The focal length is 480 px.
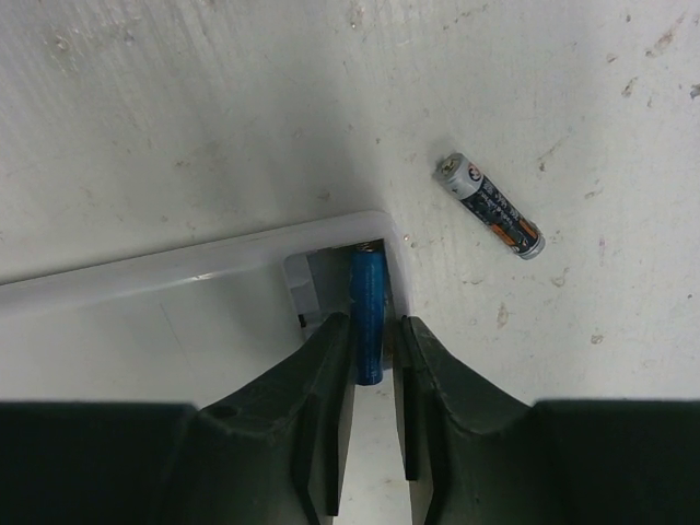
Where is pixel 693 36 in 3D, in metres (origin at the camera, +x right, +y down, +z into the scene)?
(0.096, -0.063, 0.125)

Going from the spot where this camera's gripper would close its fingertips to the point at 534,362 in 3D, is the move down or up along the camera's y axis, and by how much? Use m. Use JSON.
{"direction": "down", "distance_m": 0.022}

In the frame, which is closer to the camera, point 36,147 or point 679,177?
point 36,147

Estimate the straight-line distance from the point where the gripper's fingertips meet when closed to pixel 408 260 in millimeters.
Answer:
22

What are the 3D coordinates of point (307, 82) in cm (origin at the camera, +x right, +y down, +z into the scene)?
(-1.1, -4.6, 12.2)

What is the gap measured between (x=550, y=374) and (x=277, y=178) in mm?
134

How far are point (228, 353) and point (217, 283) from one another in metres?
0.024

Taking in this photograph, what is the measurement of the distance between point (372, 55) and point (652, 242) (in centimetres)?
11.7

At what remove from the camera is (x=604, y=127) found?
0.136 m

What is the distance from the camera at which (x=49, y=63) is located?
0.115 meters

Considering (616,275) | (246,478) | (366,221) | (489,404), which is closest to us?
(246,478)

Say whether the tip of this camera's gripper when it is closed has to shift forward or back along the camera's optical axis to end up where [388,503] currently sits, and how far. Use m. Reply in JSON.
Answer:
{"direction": "forward", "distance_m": 0.070}

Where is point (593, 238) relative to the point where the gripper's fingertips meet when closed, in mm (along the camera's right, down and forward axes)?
(75, -26, 7)

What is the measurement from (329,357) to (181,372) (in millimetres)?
60

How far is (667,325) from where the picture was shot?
0.593 ft

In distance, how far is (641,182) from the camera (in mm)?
147

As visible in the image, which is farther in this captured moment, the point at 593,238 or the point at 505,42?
the point at 593,238

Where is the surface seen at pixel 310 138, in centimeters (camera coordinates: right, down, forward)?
(-1.1, -3.4, 13.0)

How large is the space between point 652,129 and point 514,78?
50 millimetres

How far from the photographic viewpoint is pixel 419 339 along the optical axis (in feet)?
0.378

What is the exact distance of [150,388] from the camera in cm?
14.5

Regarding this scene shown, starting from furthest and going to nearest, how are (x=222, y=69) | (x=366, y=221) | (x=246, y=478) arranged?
1. (x=366, y=221)
2. (x=222, y=69)
3. (x=246, y=478)

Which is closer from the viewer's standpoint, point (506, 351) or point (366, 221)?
point (366, 221)

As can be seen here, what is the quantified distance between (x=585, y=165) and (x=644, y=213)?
0.032 metres

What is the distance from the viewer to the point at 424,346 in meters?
0.110

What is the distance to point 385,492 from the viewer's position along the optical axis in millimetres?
215

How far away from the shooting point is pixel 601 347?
7.19 inches
